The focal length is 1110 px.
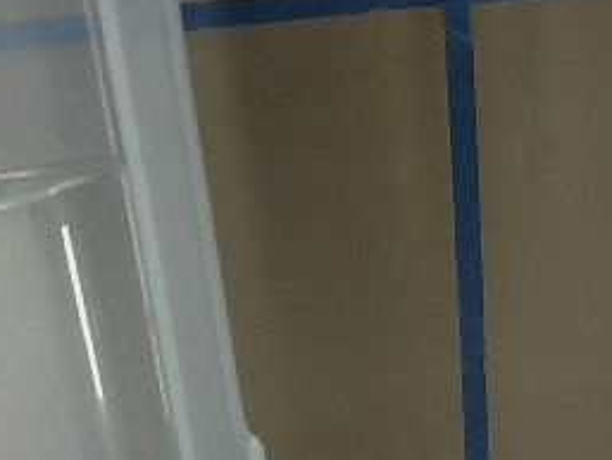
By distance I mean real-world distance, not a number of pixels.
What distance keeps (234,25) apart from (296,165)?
0.057 meters

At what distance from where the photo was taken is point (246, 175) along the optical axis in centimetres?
41.0

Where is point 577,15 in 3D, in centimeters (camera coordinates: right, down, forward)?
(9.6, -7.6, 39.3)

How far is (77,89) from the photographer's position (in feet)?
1.297

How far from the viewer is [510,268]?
1.401 feet

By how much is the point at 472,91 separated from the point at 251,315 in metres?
0.121

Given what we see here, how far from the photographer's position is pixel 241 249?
0.421 metres

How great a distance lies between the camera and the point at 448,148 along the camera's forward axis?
40.9 centimetres

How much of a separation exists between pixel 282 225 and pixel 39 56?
0.108m

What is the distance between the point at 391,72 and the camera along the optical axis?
15.67 inches

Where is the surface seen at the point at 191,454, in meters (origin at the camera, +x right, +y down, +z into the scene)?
(-0.023, 0.046, 0.229)

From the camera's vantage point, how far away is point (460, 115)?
1.328ft

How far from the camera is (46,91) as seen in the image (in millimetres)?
396

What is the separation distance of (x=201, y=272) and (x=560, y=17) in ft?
0.746

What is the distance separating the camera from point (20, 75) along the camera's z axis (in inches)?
15.49

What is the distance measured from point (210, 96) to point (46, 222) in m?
0.078

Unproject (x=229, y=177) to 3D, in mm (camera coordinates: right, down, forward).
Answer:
(-28, -20, 411)
